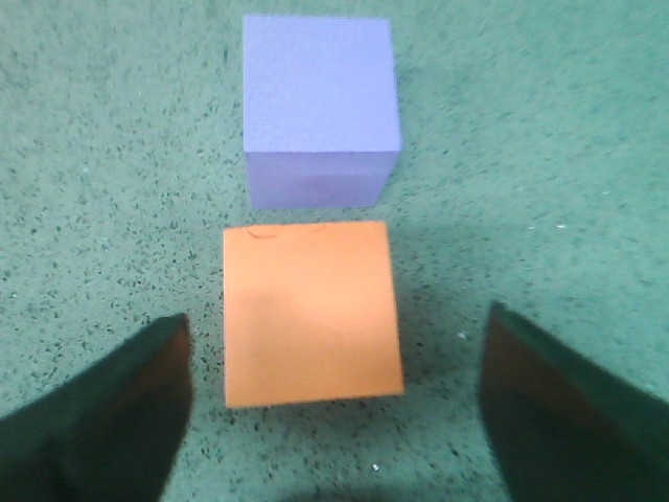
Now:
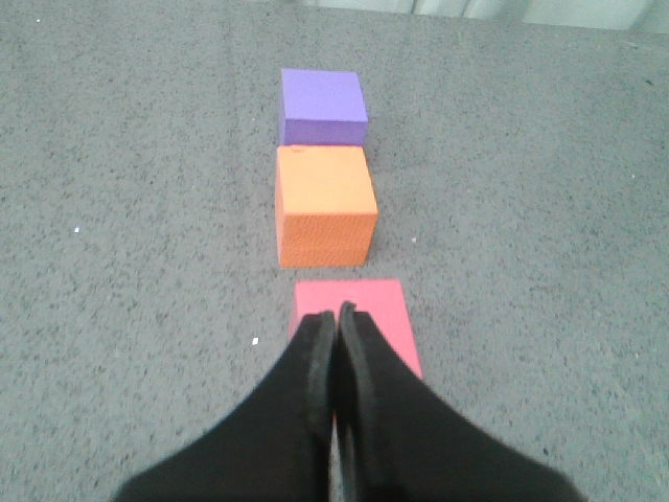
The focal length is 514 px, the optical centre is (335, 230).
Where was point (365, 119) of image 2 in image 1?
[396, 147]
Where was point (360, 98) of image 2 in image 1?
[389, 93]
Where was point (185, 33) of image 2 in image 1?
out of view
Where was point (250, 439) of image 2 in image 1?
on the gripper
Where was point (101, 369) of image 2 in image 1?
out of view
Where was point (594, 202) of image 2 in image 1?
out of view
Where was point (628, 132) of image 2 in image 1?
out of view
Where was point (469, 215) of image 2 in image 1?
[563, 276]
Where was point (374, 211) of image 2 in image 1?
[400, 384]
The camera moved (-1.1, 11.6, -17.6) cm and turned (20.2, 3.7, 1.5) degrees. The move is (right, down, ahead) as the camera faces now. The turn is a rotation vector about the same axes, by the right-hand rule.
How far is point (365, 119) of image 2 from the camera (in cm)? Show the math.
Same point in image 1: (396, 147)
Lens distortion: small
Corrected for the turn = (396, 147) rotated by (-20.2, -3.7, -1.5) degrees = (363, 329)
Disparity in y = 329 - 119 = 210 px
Pixels from centre = 329 - 230 = 99 px
Depth = (focal length × move down - pixels from centre × move ahead) / disparity = (514 × 11.6 - 99 × (-17.6)) / 210 = (5962.4 - (-1742.4)) / 210 = 7704.8 / 210 = 36.7 cm
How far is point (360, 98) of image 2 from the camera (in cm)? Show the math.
Same point in image 1: (389, 93)
Lens distortion: small
Corrected for the turn = (389, 93) rotated by (-20.2, -3.7, -1.5) degrees = (353, 277)
Disparity in y = 277 - 98 = 179 px
Pixels from centre = 277 - 230 = 47 px
Depth = (focal length × move down - pixels from centre × move ahead) / disparity = (514 × 11.6 - 47 × (-17.6)) / 179 = (5962.4 - (-827.2)) / 179 = 6789.6 / 179 = 37.9 cm
